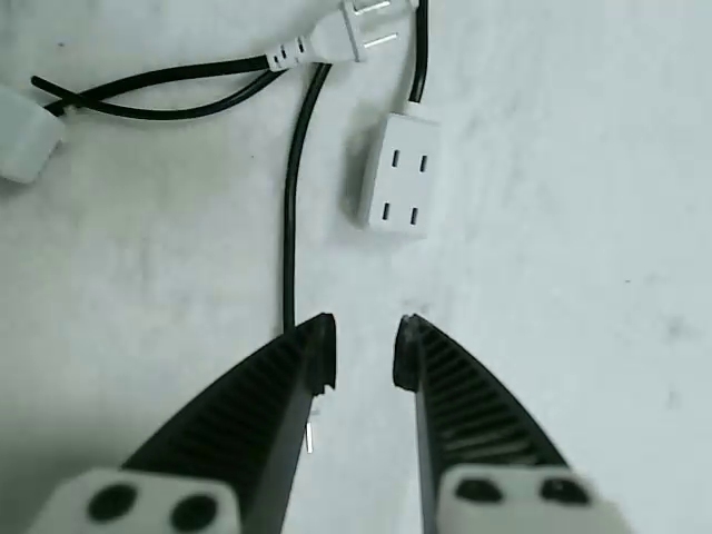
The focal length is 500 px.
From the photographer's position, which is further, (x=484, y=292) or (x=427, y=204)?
(x=484, y=292)

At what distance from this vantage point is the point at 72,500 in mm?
71

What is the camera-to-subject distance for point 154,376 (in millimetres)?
218

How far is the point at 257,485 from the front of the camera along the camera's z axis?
8.0 centimetres

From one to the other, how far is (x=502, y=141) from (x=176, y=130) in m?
0.14

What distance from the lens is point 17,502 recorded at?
0.21 meters

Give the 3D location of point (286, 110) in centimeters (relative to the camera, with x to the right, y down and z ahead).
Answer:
(-3.4, -6.7, 21.5)

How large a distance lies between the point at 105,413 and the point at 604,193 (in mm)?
246

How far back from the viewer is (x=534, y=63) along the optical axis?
227 mm

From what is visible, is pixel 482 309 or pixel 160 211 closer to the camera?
pixel 160 211

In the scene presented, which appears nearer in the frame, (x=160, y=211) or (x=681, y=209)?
(x=160, y=211)

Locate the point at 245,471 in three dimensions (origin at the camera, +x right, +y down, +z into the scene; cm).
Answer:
(-2.0, 3.4, 8.3)

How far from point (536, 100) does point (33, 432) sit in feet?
0.86

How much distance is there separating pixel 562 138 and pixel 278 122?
12.9 cm

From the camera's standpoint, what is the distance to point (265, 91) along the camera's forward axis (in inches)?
8.39

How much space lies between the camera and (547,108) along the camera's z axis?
0.23 m

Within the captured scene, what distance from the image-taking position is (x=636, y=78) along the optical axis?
0.768 ft

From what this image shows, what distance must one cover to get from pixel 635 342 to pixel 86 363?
253mm

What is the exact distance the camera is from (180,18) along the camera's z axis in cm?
20.6

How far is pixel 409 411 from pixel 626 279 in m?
0.12

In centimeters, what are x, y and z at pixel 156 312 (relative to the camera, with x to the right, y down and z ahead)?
(-9.0, 1.9, 21.6)
